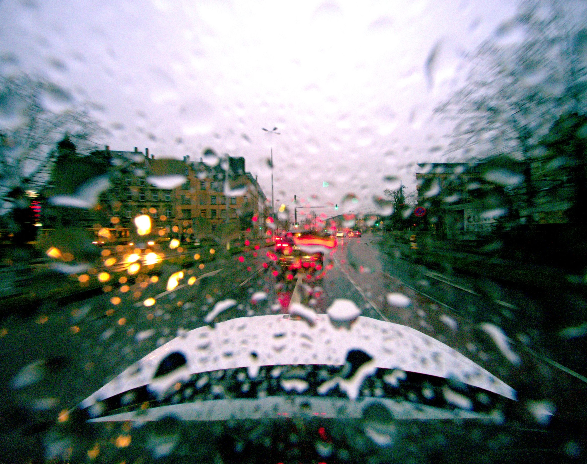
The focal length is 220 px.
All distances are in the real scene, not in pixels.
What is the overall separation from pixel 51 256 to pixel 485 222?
149 ft

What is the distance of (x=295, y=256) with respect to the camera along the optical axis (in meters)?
7.79

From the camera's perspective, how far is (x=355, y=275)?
7.70 m

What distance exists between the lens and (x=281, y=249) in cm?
788

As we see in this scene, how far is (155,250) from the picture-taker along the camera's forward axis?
23.9 metres

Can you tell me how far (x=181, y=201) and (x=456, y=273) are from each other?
180ft

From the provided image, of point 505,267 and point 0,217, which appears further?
point 0,217

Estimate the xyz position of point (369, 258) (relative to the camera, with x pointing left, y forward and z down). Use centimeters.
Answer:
(-407, 1233, 156)

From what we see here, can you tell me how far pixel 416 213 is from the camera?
13.3 meters

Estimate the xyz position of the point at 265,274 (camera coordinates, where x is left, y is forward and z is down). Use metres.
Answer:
(1.11, 7.60, 1.48)

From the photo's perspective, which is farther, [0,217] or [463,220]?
[463,220]

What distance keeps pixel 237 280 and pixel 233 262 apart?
166 inches

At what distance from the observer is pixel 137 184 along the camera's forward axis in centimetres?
4953

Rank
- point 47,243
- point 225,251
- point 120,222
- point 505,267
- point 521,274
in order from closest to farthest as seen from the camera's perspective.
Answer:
point 521,274
point 505,267
point 225,251
point 47,243
point 120,222

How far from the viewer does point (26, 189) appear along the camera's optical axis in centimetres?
1817

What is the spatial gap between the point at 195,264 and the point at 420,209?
12835mm

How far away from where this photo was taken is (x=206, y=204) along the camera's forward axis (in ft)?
172

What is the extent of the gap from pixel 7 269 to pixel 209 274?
18727 mm

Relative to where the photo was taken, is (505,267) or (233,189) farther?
(233,189)

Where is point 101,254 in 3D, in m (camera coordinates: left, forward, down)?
(18.12, 20.31, 2.22)

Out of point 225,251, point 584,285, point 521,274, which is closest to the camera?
point 584,285

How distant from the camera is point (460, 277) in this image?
7.25 meters

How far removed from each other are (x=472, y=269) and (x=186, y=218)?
178 feet
